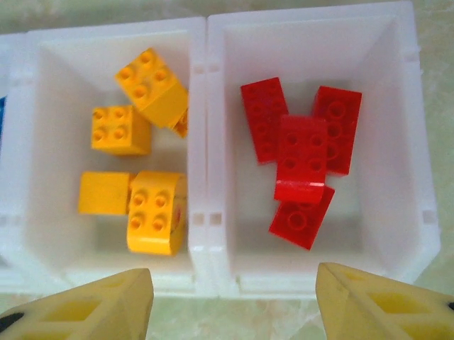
> As seen by the hand camera, should the hand move up or down to line up on the red arched lego at <303, 134>?
It has to go up to point at the red arched lego at <303, 134>.
> Teleop check — nudging the hand 5 cm forward, would it still be short of the red arched lego at <303, 134>?
yes
> which direction should the robot hand go, and how much, to face the studs-up red brick at <336, 105> straight on
No need to be exact.
Slide 8 cm right and 3 cm up.
> Relative to the hand, does the orange-yellow plastic brick at <158, 205> fall on the left or right?
Should be left.
> Approach-axis distance from fingertips to the red plastic brick at <296, 222>, please. No need to be exact.
It's 10 cm.
